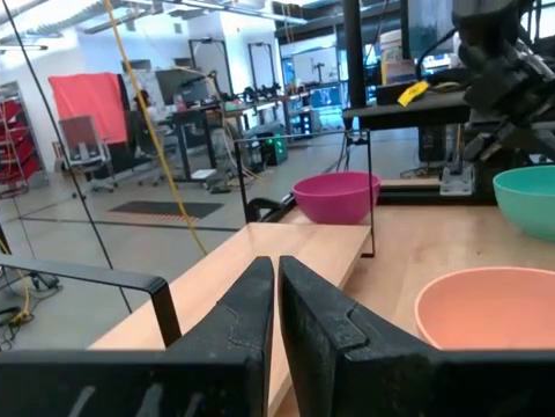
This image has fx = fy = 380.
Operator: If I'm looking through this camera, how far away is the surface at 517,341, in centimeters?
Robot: 32.1 centimeters from the camera.
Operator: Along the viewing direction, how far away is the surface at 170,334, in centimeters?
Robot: Looks like 16.5 centimeters.
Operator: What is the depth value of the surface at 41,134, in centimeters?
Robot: Close to 482.1 centimeters.
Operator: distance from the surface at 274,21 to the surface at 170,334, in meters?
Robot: About 5.425 meters, straight-line.
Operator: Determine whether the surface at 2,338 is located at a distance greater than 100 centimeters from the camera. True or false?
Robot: True.
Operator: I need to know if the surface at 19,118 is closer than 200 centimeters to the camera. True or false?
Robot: False.
